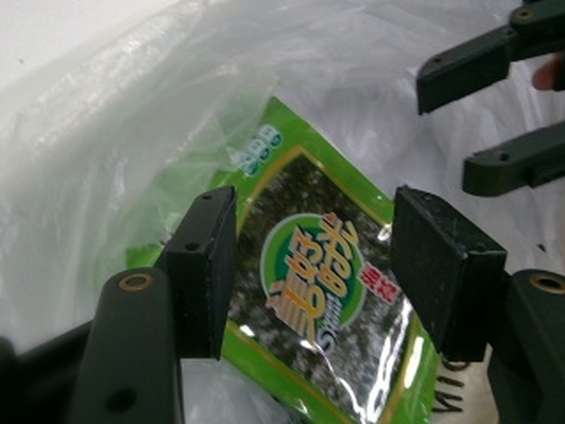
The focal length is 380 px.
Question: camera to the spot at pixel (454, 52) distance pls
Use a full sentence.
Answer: The range from the camera to the spot at pixel (454, 52) is 16.3 cm.

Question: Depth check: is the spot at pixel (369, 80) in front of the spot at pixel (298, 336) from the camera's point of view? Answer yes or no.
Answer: No

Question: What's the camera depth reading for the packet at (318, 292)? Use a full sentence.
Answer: From where the picture was taken, the packet at (318, 292) is about 16.2 cm away.

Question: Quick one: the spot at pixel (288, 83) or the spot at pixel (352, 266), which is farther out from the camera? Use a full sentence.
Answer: Between the spot at pixel (352, 266) and the spot at pixel (288, 83), the more distant from the lens is the spot at pixel (288, 83).

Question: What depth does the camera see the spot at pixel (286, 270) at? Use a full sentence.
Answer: The photo places the spot at pixel (286, 270) at a depth of 15.8 cm.

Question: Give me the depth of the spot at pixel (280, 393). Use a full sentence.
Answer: Seen from the camera, the spot at pixel (280, 393) lies at a depth of 13.8 cm.

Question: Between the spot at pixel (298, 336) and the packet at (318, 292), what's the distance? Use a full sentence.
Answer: The 3D distance between the spot at pixel (298, 336) and the packet at (318, 292) comes to 2.0 cm.

